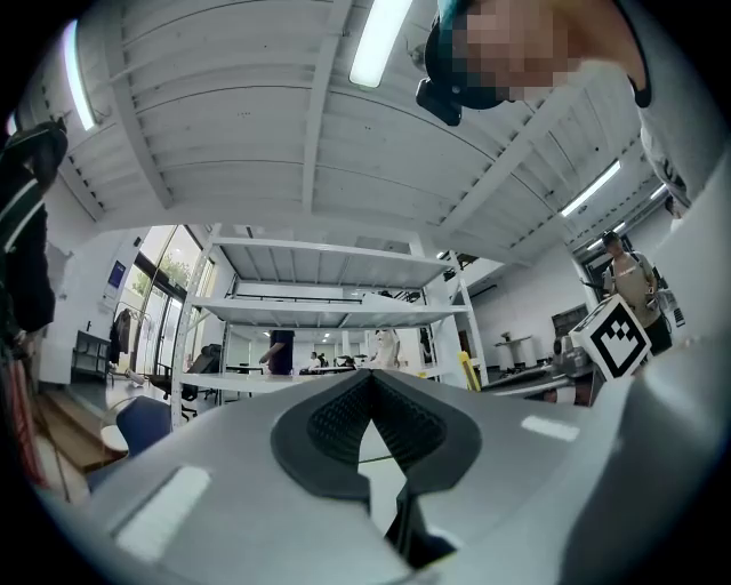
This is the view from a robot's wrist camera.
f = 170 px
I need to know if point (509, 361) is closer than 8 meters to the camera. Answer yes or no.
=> yes
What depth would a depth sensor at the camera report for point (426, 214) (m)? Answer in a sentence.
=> The camera is 2.20 meters from point (426, 214).
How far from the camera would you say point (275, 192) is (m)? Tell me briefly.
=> Estimated at 1.64 meters.
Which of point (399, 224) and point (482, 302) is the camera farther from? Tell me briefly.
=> Point (482, 302), I'd say.
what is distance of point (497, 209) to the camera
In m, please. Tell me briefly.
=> About 2.12 meters.
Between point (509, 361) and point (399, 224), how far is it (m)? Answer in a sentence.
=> That's roughly 4.63 meters.
